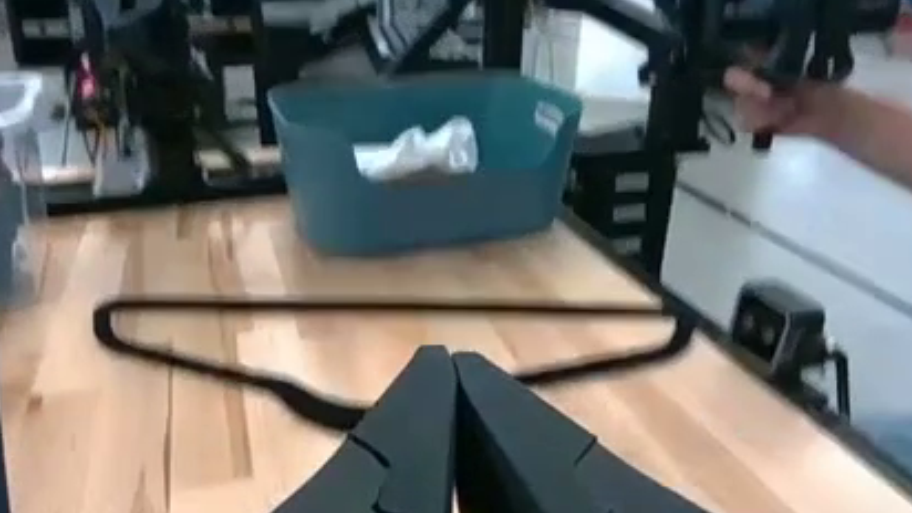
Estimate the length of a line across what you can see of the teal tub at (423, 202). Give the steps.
Physical size ≈ 25.4 cm
Edge pixels: (284, 173), (572, 152)
Size in pixels = √((572 − 284)² + (173 − 152)²) = 289 px
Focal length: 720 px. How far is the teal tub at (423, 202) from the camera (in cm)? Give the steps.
Distance = focal length × physical size ÷ size in pixels = 720 × 25.4 ÷ 289 = 63.3 cm
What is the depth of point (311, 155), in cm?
59.0
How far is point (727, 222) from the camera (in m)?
2.548
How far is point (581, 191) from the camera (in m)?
0.852
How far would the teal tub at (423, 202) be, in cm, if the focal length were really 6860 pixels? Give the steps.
Distance = focal length × physical size ÷ size in pixels = 6860 × 25.4 ÷ 289 = 602.9 cm
